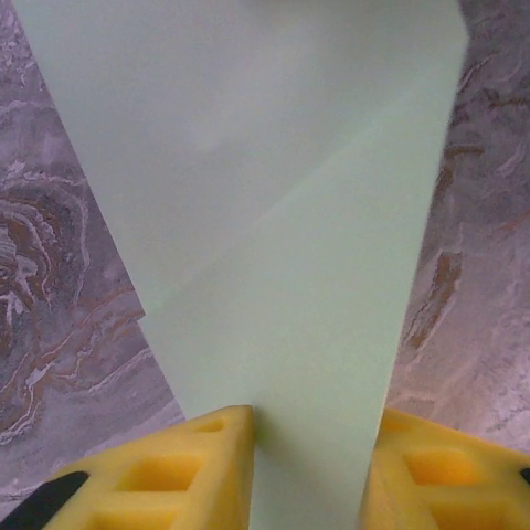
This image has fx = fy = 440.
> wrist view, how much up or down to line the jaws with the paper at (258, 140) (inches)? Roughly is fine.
up: 2
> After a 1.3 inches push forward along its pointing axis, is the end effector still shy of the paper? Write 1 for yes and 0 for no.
1
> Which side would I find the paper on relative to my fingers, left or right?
left
